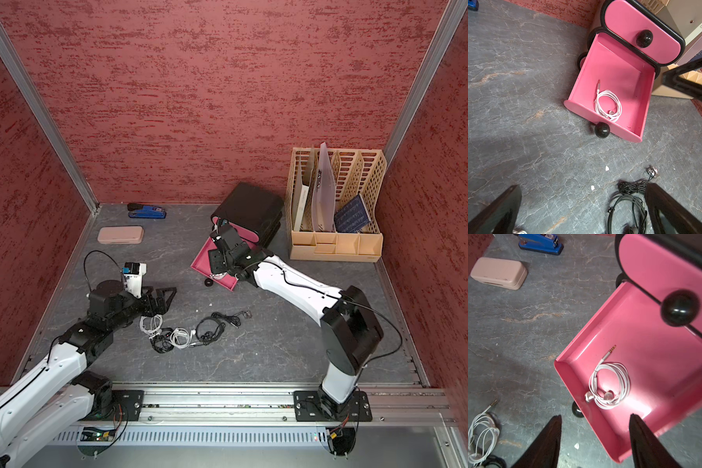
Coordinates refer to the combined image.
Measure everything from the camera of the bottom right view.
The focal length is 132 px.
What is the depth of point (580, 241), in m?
0.383
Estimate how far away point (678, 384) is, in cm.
18.1
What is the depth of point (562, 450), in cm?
23.9
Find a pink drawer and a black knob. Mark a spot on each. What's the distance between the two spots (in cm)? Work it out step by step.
Pink drawer: pixel (661, 359), depth: about 19.1 cm
Black knob: pixel (680, 307), depth: about 10.7 cm
Gap across the image: about 5.5 cm
Depth gap = 19.1 - 10.7 = 8.4 cm
Distance = sqrt(gap across the image^2 + depth gap^2) = sqrt(5.5^2 + 8.4^2) = 10.0 cm
